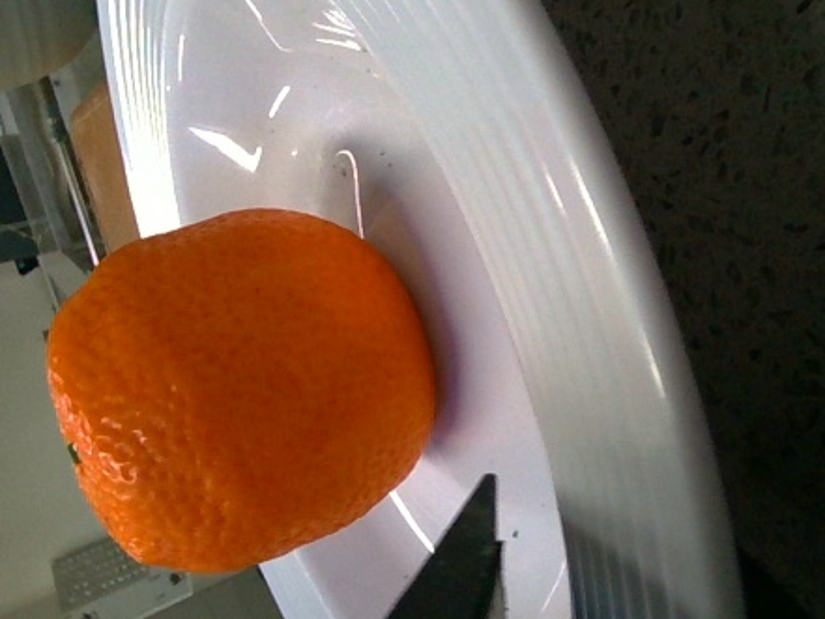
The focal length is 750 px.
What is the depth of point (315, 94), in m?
0.152
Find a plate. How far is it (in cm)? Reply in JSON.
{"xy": [298, 19], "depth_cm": 13.4}
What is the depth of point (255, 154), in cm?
17.9
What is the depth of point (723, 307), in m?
0.098
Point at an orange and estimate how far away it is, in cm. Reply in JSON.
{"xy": [240, 365], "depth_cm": 12.4}
